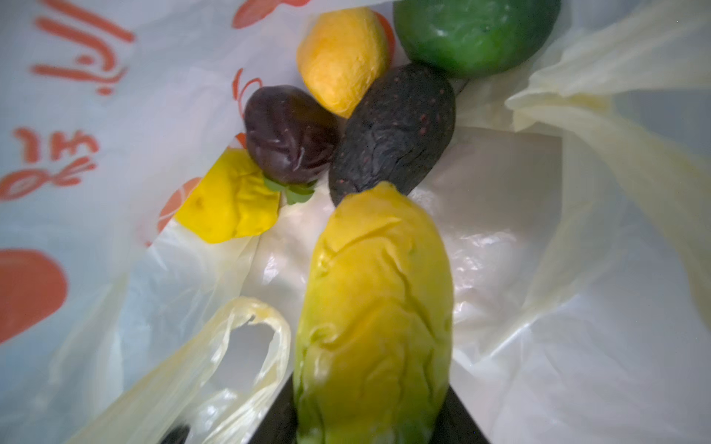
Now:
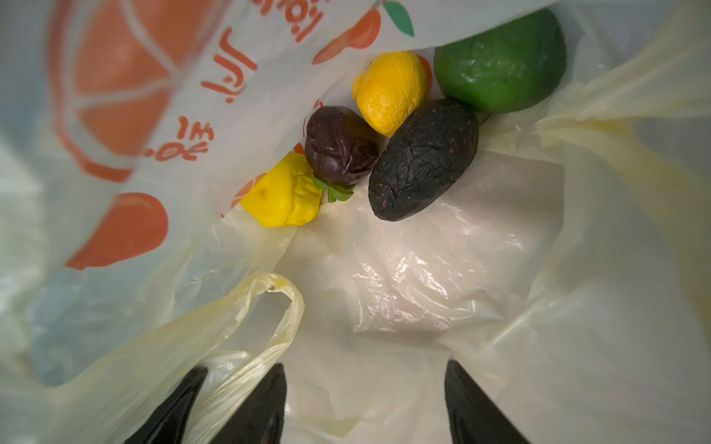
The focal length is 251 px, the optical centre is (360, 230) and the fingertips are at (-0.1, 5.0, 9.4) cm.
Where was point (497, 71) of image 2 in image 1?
[473, 17]
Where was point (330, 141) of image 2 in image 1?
[273, 132]
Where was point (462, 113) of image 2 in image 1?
[432, 79]
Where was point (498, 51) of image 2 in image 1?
out of view
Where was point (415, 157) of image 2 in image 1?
[378, 143]
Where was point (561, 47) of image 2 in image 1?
out of view
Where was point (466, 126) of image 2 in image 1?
[439, 96]
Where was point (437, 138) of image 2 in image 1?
[404, 116]
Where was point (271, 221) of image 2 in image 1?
[215, 236]
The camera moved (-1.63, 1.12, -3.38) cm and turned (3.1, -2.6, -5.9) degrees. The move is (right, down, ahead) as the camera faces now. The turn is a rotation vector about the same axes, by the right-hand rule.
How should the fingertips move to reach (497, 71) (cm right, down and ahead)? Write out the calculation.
Match in image 1: (473, 17)
Lens distortion: small
Without the rotation = (473, 17) rotated by (-3.1, 2.6, 5.9) degrees = (502, 48)
Parallax in y = 48 - 71 = -23 px
Pixels from centre = 48 - 230 = -182 px
Depth = (focal length * move down - pixels from centre * move ahead) / parallax = (251 * 1.12 - (-182) * (-3.38)) / (-23) = (281.12 - 615.16) / (-23) = -334.04 / (-23) = 14.5 cm
Right of the camera: about 7.9 cm
Down from the camera: about -8.6 cm
Offset = (right, down, depth) - fingertips = (7.9, -8.6, 14.5) - (-0.1, 5.0, 9.4) = (8.0, -13.6, 5.1) cm
Between the fingers? no
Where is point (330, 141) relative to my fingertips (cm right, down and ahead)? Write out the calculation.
Match in image 1: (273, 132)
Lens distortion: small
Without the rotation = (273, 132) rotated by (-3.1, 2.6, 5.9) degrees = (297, 141)
Parallax in x = 297 - 330 = -33 px
Pixels from centre = 297 - 360 = -63 px
Depth = (focal length * move right - pixels from centre * move ahead) / parallax = (251 * (-1.63) - (-63) * (-3.38)) / (-33) = (-409.13 - 212.94) / (-33) = -622.07 / (-33) = 18.9 cm
Right of the camera: about -2.3 cm
Down from the camera: about -6.2 cm
Offset = (right, down, depth) - fingertips = (-2.3, -6.2, 18.9) - (-0.1, 5.0, 9.4) = (-2.2, -11.2, 9.5) cm
Between the fingers? no
